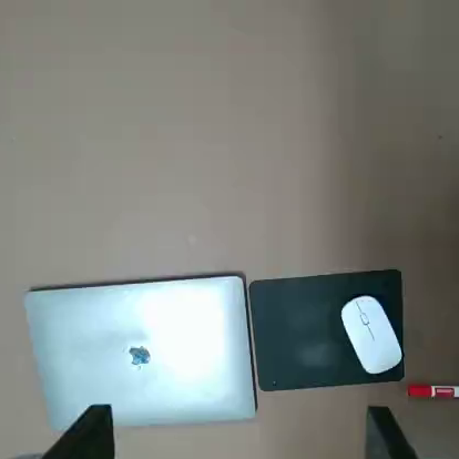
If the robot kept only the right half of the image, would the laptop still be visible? no
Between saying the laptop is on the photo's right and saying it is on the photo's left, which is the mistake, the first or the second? the first
